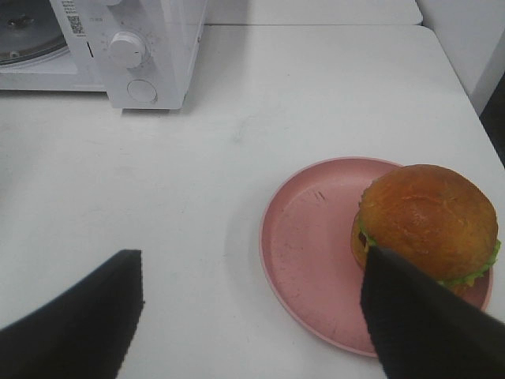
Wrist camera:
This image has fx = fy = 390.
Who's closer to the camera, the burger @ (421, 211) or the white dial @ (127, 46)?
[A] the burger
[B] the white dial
A
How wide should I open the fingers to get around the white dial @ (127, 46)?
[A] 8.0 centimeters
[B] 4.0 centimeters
B
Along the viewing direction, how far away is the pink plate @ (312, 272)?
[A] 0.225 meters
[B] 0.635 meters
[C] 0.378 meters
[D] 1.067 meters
C
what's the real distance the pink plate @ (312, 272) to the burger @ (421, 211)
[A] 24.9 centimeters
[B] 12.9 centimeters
B
